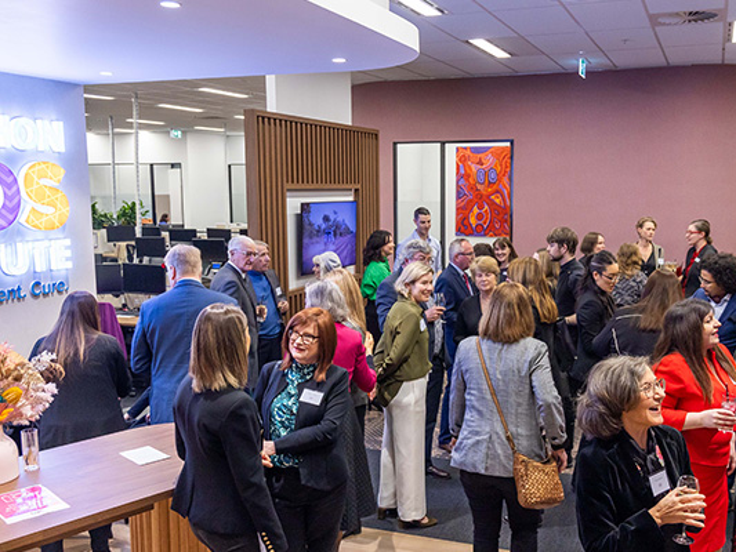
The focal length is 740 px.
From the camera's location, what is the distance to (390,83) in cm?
1031

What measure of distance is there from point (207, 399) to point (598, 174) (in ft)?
26.1

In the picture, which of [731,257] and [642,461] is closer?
[642,461]

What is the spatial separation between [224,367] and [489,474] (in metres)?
1.27

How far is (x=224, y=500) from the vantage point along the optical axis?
2560mm

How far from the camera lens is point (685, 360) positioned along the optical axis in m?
2.90

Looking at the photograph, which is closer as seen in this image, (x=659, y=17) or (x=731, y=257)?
(x=731, y=257)

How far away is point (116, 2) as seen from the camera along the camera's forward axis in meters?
3.20

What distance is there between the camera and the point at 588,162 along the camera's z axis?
9496 millimetres

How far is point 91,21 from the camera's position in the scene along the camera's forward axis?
11.7 ft

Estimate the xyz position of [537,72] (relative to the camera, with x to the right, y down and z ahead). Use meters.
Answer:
(2.17, -2.60, 9.43)

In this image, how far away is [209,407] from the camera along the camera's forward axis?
2501mm

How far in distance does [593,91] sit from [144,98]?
6.81 meters

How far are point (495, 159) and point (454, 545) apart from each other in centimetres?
691

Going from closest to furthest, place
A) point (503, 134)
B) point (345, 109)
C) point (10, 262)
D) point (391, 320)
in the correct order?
point (391, 320)
point (10, 262)
point (345, 109)
point (503, 134)

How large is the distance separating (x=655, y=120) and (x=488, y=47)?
280cm

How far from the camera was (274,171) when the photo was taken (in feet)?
20.2

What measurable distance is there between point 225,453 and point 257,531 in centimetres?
34

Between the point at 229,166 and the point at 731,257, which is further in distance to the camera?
the point at 229,166

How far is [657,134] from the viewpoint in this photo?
9.11 metres

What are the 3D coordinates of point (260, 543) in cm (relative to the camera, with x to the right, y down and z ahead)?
(-38, 94, 265)

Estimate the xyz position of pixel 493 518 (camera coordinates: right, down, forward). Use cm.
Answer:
(55, 106, 325)

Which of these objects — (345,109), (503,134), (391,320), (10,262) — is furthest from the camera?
(503,134)
